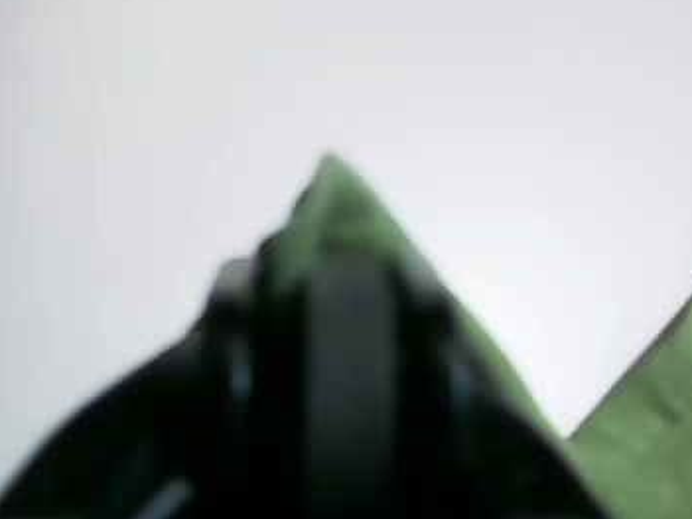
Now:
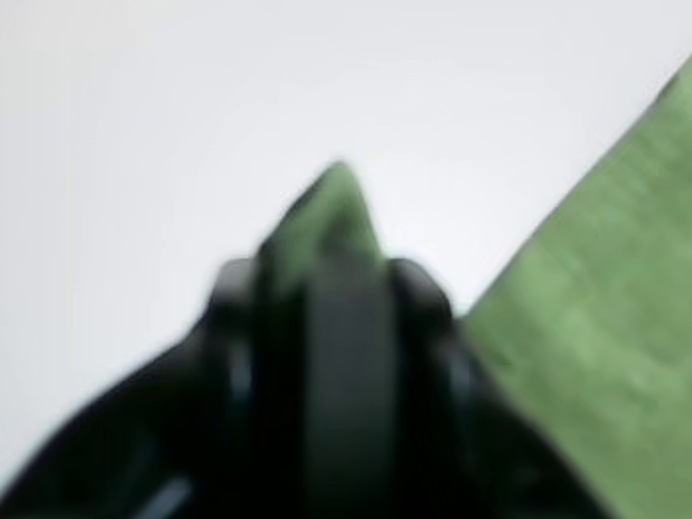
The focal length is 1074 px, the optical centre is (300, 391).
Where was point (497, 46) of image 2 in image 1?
[672, 96]
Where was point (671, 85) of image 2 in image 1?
out of view
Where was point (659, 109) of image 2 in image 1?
out of view
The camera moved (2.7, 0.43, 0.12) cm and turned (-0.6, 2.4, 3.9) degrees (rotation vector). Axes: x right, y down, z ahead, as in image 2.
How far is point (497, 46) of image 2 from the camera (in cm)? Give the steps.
Same point in image 1: (672, 96)
Lens distortion: small
With the camera's turn undone = (672, 96) rotated by (0.6, -2.4, -3.9) degrees = (602, 65)
Shift in x = 602 - 497 = 105 px
Pixels from centre = 602 - 300 = 302 px
Depth = (focal length * move right - pixels from centre * move ahead) / shift = (1074 * 2.7 - 302 * 0.12) / 105 = (2899.8 - 36.24) / 105 = 2863.56 / 105 = 27.3 cm
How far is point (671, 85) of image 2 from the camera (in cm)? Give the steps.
Same point in image 1: out of view, so can't triangulate
Depth by eye ~ 28.2 cm
